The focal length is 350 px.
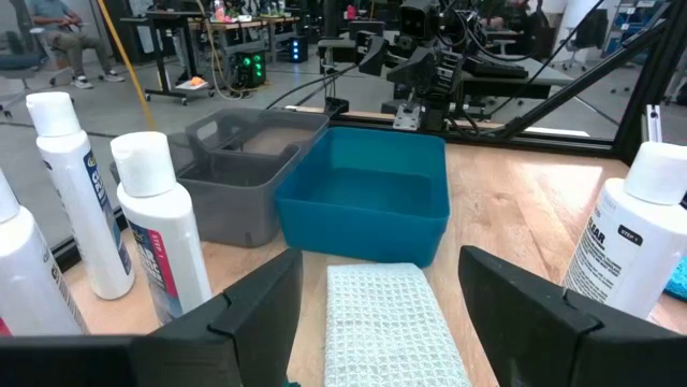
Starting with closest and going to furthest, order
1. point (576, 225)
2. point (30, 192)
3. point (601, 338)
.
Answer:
point (601, 338)
point (576, 225)
point (30, 192)

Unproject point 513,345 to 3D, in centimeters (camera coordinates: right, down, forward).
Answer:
(3.8, 3.3, 7.8)

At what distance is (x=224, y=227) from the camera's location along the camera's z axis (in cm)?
39.2

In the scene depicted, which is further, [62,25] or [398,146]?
[62,25]

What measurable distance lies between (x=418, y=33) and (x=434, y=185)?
0.234 m

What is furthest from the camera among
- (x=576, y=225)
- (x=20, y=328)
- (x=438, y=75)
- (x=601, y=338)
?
(x=438, y=75)

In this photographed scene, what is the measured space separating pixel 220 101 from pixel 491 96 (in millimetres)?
3515

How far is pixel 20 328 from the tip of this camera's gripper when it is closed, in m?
0.176

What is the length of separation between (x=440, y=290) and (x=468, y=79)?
0.872 meters

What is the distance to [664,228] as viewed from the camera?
0.598 ft

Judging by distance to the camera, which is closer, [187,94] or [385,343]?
[385,343]

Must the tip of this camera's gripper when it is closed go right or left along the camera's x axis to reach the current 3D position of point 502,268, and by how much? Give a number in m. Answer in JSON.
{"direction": "right", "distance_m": 0.029}

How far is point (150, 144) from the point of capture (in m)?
0.179

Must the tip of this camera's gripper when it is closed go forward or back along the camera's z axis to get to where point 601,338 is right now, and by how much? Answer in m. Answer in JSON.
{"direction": "back", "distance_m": 0.054}

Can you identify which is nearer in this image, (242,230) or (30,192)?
(242,230)

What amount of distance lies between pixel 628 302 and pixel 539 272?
16.3 cm

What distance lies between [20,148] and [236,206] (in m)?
3.469

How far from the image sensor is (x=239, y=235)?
0.391m

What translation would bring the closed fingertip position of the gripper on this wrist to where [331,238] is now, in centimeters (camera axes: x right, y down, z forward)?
(-2.6, 2.5, 26.6)

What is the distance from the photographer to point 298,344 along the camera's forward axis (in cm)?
28.4

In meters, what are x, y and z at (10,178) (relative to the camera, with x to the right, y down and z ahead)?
(-2.262, -0.121, 2.318)

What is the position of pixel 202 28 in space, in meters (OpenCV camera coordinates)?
(-1.629, -1.903, 3.905)

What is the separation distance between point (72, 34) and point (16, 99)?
880 mm

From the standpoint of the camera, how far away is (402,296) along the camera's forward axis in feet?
1.038

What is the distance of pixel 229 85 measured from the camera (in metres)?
4.159

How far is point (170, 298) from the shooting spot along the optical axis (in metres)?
0.205

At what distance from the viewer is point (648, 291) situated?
20.4 cm
